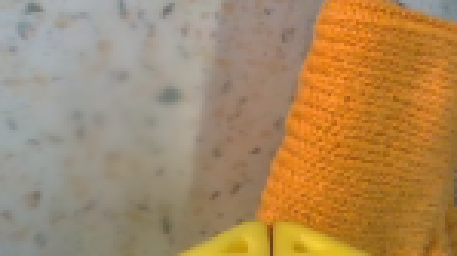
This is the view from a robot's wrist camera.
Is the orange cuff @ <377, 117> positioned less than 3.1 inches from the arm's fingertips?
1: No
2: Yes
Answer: 2: Yes
